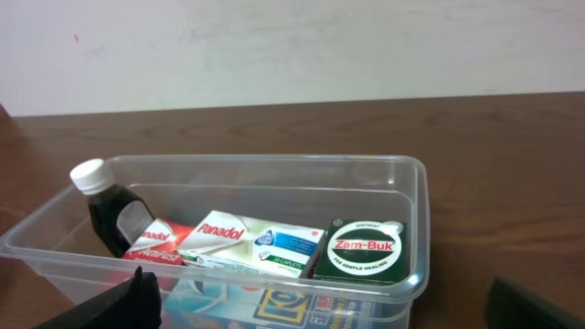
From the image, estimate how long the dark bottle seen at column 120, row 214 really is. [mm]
84 millimetres
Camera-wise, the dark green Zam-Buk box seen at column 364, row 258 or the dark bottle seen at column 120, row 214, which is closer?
the dark green Zam-Buk box
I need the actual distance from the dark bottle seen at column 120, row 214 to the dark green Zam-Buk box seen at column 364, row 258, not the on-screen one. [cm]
23.6 centimetres
